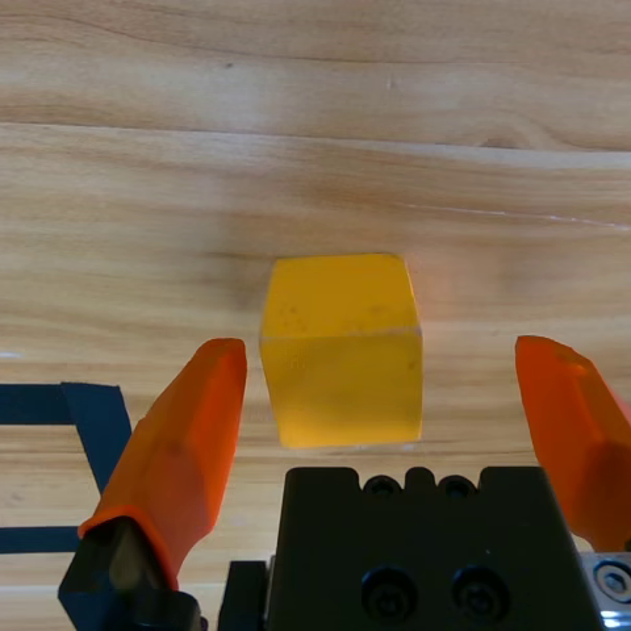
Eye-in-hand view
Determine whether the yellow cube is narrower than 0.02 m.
Nope.
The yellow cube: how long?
~0.054 m.
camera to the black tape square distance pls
~0.187 m.
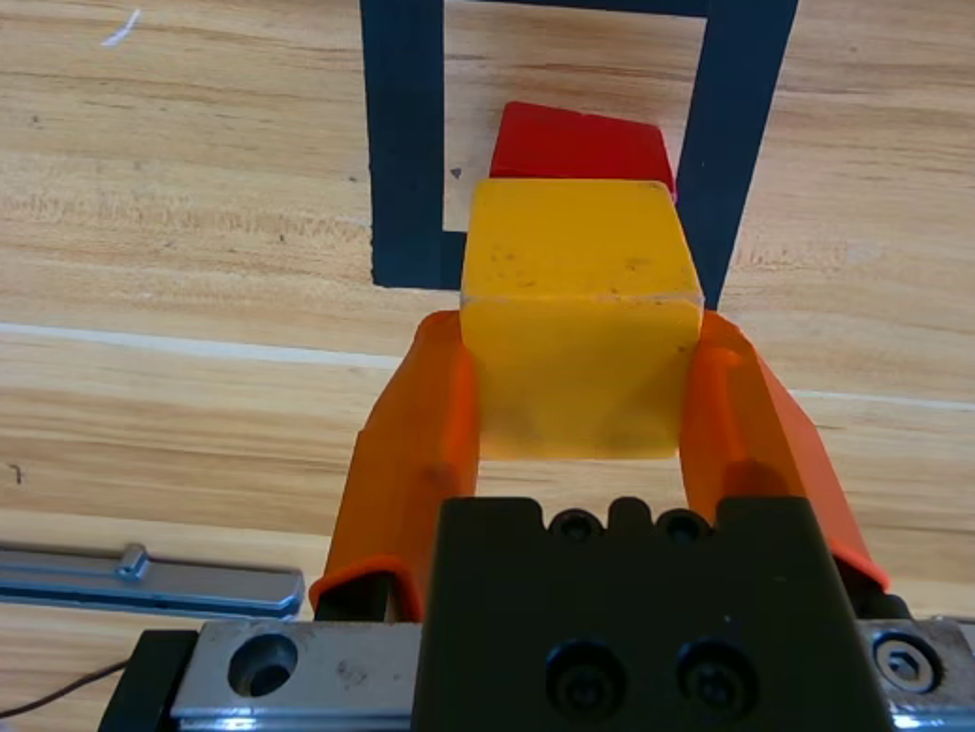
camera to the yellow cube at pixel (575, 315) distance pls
~0.125 m.
